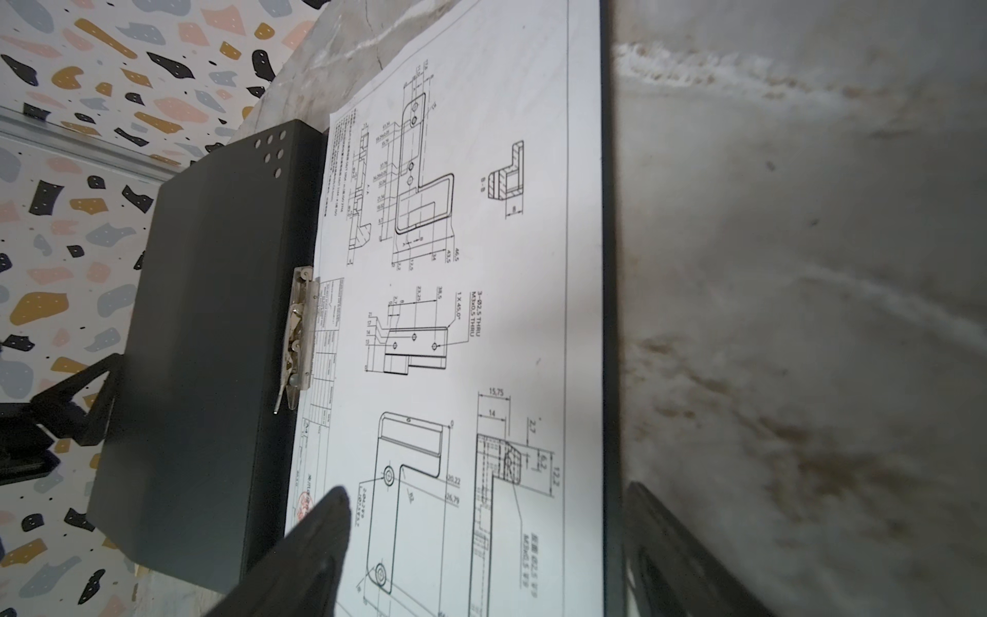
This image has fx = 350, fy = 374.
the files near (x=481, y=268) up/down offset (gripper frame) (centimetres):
3.6 up
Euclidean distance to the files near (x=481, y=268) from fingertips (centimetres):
8.0
